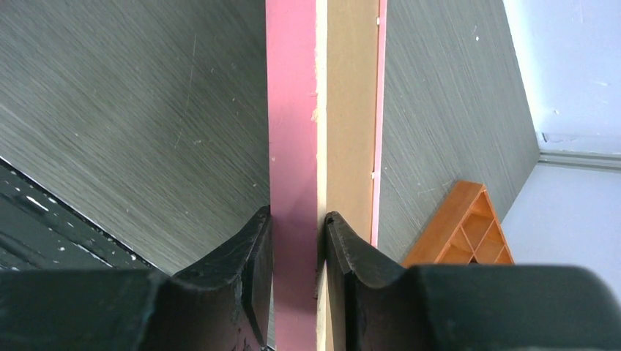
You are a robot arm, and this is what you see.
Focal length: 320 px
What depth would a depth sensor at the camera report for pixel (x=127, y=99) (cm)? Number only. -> 27.5
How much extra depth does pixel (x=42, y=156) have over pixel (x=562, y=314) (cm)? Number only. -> 21.7
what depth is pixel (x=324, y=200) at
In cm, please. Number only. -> 12.9
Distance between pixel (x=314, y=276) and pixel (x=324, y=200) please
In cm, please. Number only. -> 3.2
